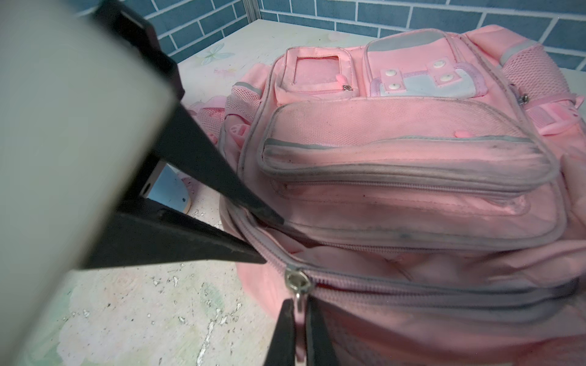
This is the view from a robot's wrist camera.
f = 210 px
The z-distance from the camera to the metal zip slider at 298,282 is 8.9 cm.
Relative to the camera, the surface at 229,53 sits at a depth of 53.2 cm.
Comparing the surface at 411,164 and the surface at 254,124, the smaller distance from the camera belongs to the surface at 411,164.
